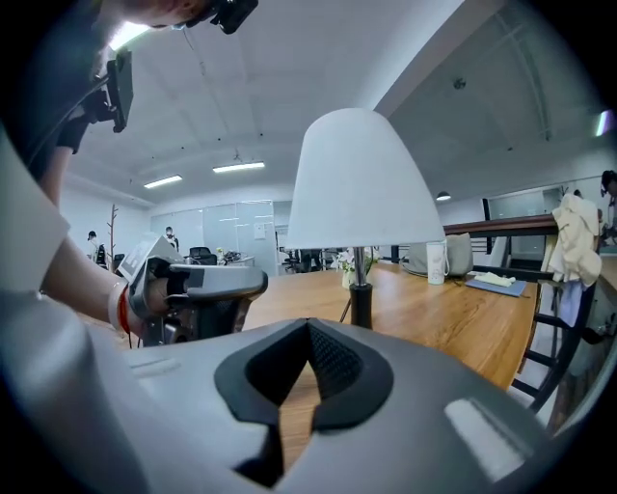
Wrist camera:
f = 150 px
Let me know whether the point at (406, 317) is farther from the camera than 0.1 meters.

Yes.

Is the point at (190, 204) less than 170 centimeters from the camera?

No.

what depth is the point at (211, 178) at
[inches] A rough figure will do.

I'd estimate 146 inches.

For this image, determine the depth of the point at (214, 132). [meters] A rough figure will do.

Depth: 2.38 meters.

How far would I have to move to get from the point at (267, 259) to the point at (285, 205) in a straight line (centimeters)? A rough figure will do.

Around 167 centimeters.

